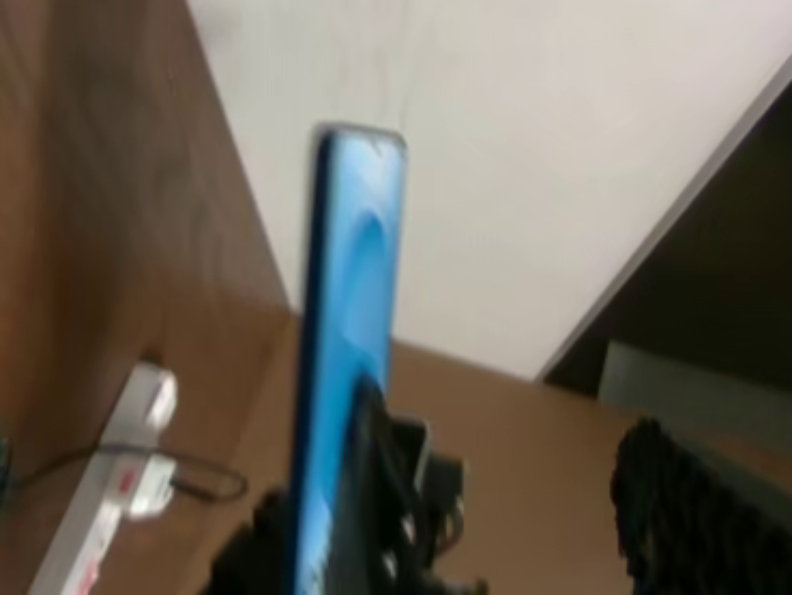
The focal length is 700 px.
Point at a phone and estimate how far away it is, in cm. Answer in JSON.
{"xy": [359, 153], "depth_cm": 21.1}
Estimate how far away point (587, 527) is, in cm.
84.1
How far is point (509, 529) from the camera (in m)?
0.848
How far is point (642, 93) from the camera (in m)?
0.406
